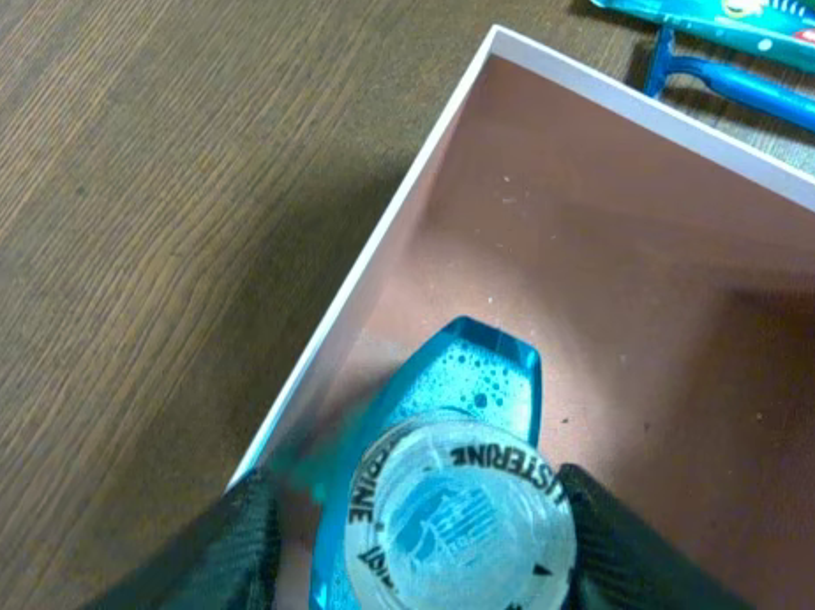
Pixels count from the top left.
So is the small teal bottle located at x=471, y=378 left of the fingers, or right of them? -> right
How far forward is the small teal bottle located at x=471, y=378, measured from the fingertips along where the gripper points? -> 30 millimetres
